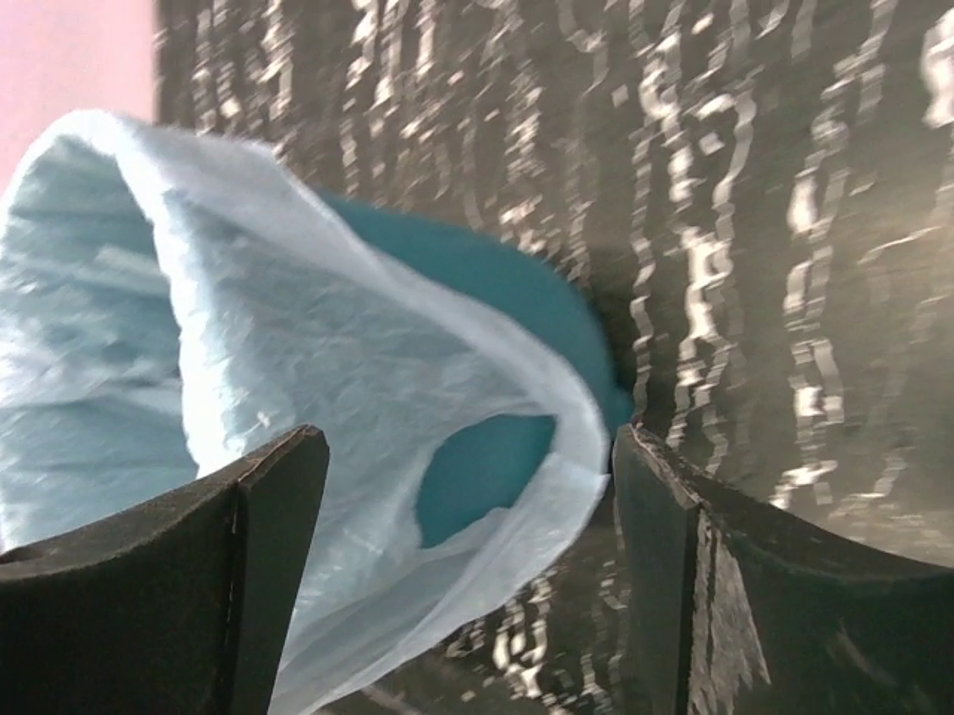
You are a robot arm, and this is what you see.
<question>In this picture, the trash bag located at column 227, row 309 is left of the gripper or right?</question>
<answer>left</answer>
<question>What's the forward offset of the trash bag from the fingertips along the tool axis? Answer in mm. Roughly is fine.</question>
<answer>45</answer>
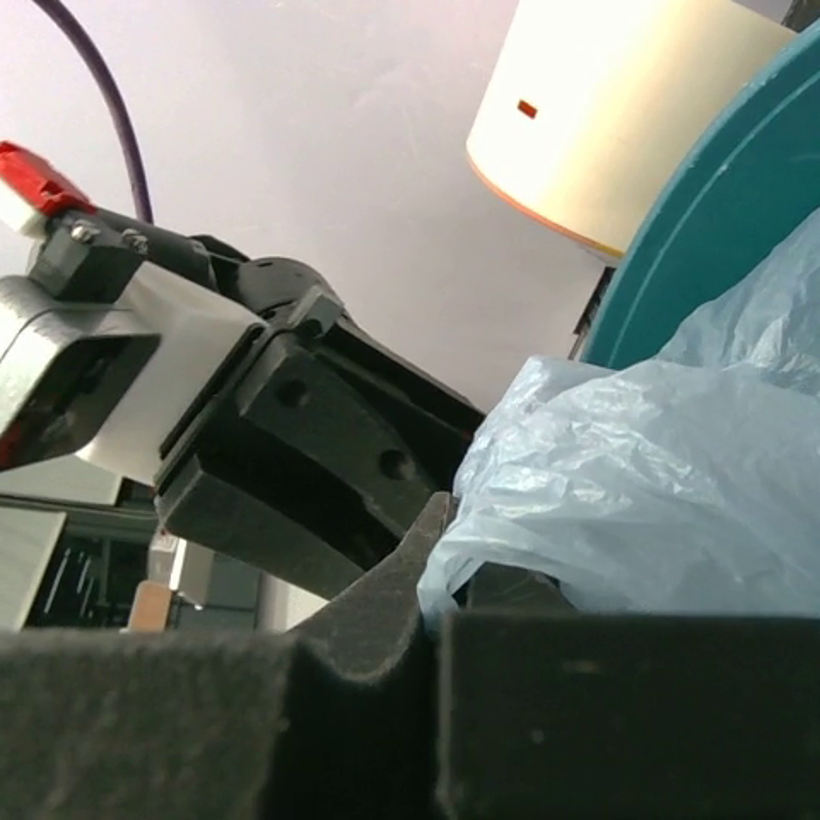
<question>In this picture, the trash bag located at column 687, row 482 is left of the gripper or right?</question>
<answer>right</answer>
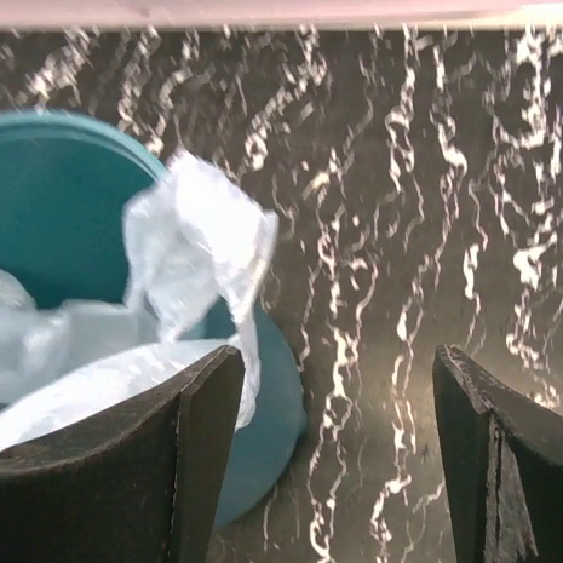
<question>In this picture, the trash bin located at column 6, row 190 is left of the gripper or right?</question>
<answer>left</answer>
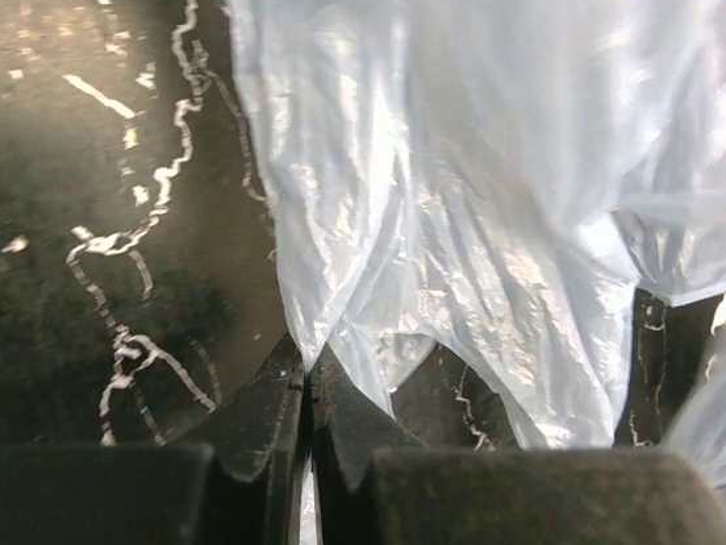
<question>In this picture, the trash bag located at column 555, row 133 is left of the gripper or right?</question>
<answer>right</answer>
